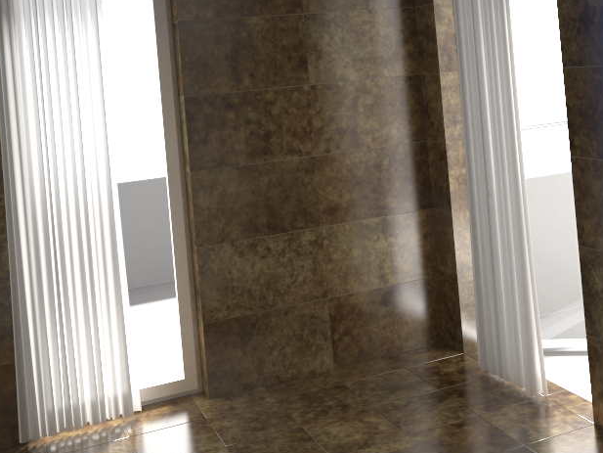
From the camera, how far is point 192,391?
4343mm

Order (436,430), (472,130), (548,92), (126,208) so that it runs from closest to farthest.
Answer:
(436,430), (472,130), (548,92), (126,208)

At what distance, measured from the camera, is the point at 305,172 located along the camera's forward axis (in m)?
4.25

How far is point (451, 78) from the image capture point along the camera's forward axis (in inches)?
167

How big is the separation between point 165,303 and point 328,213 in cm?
217

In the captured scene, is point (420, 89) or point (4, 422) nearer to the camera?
point (4, 422)

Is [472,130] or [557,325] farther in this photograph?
[557,325]

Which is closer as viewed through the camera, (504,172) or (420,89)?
(504,172)

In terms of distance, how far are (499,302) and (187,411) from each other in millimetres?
1510

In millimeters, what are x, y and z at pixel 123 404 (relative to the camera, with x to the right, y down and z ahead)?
(-784, 765, 4045)

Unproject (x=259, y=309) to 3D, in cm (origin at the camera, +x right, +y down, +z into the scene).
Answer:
(-20, 39, 427)

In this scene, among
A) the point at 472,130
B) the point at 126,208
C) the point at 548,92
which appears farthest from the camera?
the point at 126,208

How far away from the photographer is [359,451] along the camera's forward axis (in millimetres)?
3548

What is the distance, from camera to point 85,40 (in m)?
3.76

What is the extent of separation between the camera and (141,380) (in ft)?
15.4

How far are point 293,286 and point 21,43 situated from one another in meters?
1.72

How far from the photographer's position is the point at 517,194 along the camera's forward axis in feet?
12.0

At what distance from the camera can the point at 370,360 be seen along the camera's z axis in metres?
4.52

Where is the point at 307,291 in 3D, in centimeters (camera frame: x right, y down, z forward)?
(3, 31, 434)

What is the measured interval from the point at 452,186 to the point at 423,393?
39.6 inches

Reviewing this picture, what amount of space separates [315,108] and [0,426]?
197 centimetres

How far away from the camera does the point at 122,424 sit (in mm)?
4079

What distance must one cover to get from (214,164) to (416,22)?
4.28ft
